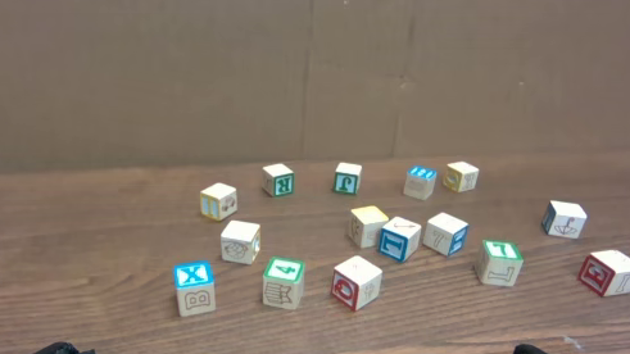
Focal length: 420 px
Operator: To grasp the white block at pixel (240, 234), what opening width is needed (centimetres)? Format: JSON
Robot: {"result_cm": 3.7}
Operator: Report the depth value at the white block at pixel (240, 234). Report lengths in centimetres. Format: JSON
Robot: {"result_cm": 40.0}
